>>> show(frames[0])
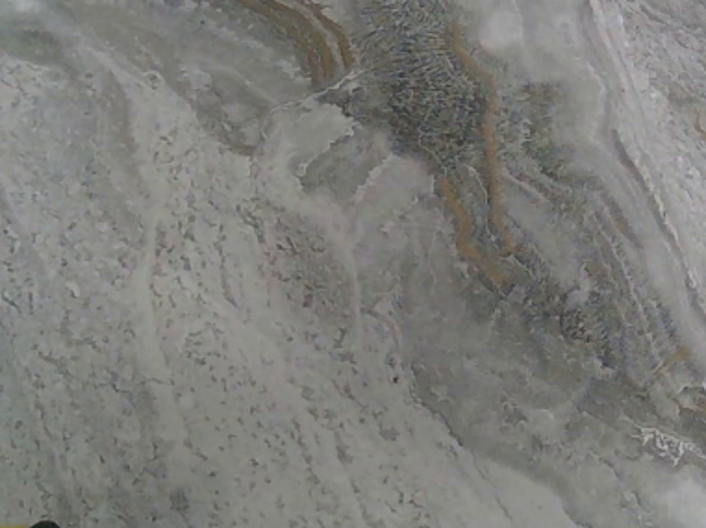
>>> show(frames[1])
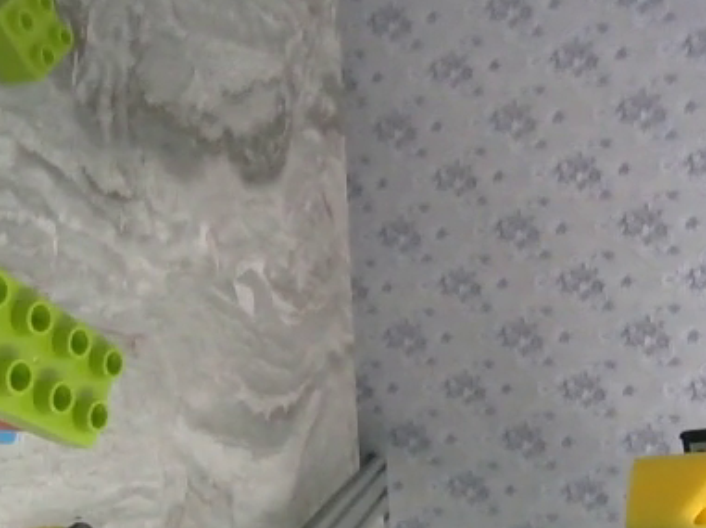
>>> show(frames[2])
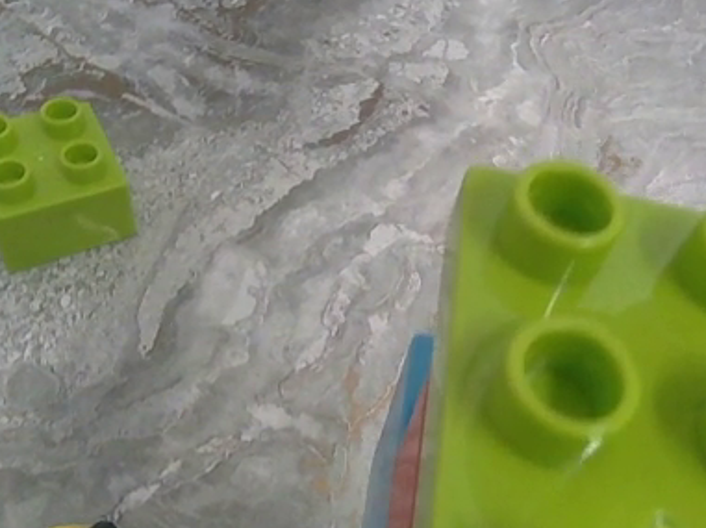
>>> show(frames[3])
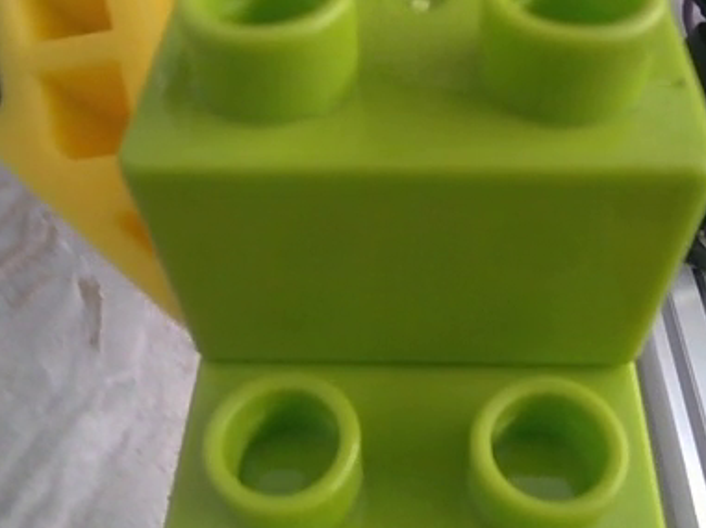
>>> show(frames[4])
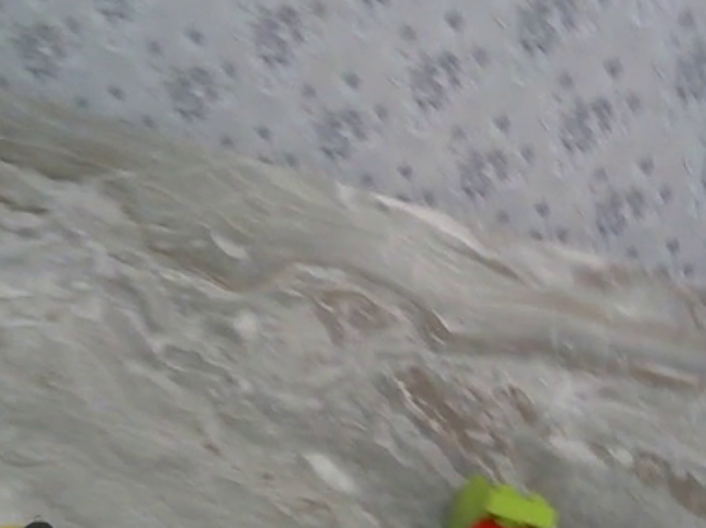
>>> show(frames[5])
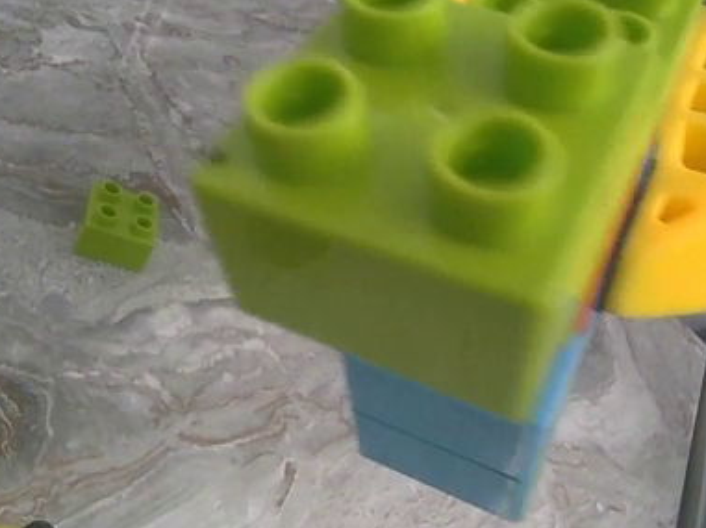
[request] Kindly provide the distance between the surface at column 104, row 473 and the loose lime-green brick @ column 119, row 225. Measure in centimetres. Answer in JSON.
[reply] {"estimate_cm": 11.6}
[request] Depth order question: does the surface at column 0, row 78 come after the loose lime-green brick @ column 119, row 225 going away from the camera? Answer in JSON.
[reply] {"estimate": true}
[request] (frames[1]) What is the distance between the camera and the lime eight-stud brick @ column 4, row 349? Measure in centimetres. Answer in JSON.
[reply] {"estimate_cm": 18.5}
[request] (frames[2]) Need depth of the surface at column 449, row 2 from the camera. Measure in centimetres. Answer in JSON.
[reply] {"estimate_cm": 27.5}
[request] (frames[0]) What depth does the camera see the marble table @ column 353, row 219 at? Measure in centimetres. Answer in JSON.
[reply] {"estimate_cm": 16.5}
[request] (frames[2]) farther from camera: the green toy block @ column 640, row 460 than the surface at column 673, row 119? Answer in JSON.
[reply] {"estimate": false}
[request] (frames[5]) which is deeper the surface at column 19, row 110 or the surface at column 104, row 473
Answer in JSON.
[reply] {"estimate": "surface at column 19, row 110"}
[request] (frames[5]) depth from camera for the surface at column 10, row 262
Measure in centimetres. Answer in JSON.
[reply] {"estimate_cm": 31.6}
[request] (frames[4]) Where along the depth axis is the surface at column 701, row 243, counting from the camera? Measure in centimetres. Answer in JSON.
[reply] {"estimate_cm": 58.2}
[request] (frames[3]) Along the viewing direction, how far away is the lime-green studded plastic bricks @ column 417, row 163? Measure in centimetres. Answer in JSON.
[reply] {"estimate_cm": 4.3}
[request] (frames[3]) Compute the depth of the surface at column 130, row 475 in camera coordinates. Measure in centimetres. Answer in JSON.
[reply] {"estimate_cm": 18.2}
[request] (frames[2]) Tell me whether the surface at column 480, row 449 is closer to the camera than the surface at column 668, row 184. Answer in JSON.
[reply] {"estimate": true}
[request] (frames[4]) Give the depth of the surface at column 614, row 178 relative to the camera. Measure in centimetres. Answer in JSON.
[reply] {"estimate_cm": 55.5}
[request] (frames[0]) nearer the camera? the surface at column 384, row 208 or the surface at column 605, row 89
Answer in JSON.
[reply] {"estimate": "surface at column 384, row 208"}
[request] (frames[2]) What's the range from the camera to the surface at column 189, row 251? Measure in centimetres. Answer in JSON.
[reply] {"estimate_cm": 18.9}
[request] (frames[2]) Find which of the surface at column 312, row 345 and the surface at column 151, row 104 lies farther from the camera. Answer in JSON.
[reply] {"estimate": "surface at column 151, row 104"}
